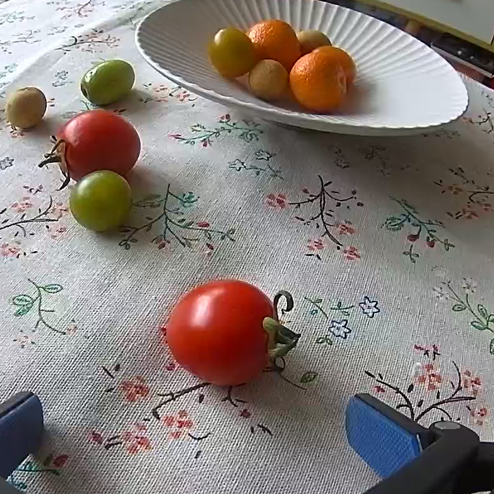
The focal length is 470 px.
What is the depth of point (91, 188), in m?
0.193
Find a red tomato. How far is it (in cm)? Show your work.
Location: (222, 332)
Edge pixels: (181, 366), (269, 298)
Span in the image = sqrt((269 - 181)^2 + (366 - 298)^2) = 111 px
Actual span: about 3.6 cm
Depth = focal length * actual span / span in the image = 470 * 3.6 / 111 = 15.2 cm
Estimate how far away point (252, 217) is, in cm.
21.4
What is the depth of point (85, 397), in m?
0.155
